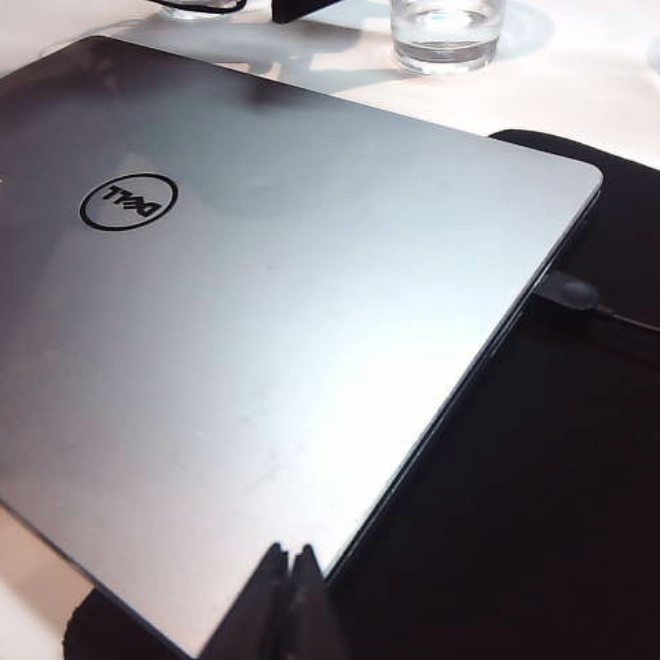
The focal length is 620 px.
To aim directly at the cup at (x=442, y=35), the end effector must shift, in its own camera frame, up.
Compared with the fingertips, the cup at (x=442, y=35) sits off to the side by 0.054 metres to the right.
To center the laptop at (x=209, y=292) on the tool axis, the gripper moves 0.044 metres to the left and 0.023 metres down.
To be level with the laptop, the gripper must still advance 0.131 metres.
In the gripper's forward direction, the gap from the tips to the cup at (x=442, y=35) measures 0.342 metres.
